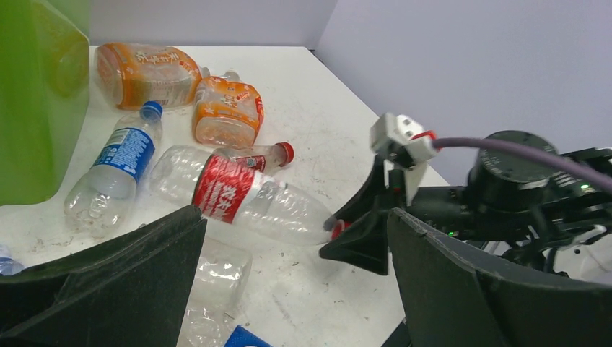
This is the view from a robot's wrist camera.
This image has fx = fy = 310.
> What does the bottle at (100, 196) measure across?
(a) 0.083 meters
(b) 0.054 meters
(b)
